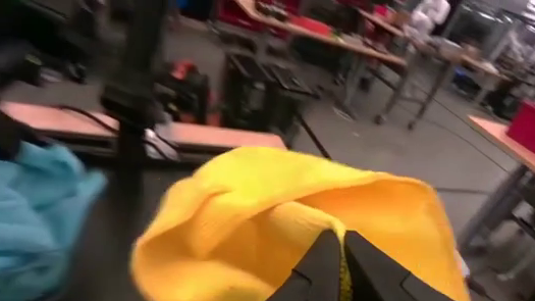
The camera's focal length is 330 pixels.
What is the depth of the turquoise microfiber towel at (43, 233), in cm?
39.6
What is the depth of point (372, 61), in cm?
434.6
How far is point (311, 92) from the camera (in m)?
2.431
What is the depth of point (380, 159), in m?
3.325
